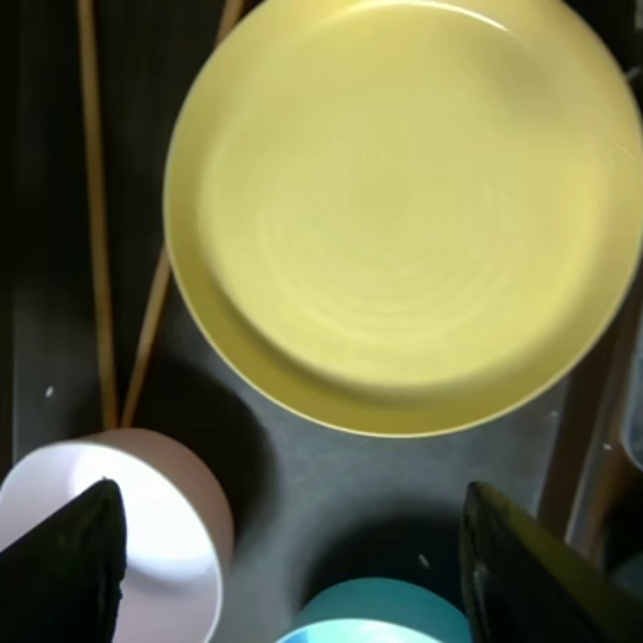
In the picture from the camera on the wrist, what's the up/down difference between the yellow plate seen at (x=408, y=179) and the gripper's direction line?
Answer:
2.4 centimetres up.
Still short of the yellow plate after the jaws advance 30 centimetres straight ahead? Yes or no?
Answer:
No.
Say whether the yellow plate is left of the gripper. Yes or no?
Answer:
No.
